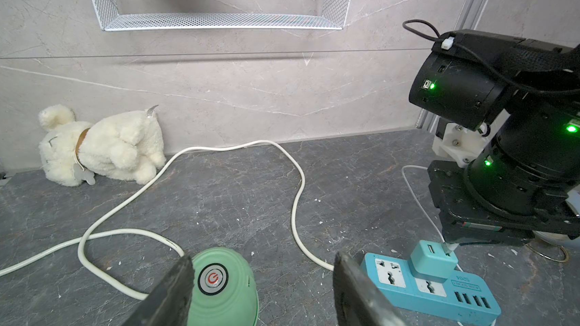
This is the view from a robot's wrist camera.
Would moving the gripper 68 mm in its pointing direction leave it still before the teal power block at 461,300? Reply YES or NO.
YES
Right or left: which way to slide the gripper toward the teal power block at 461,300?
right
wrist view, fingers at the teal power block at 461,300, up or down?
down
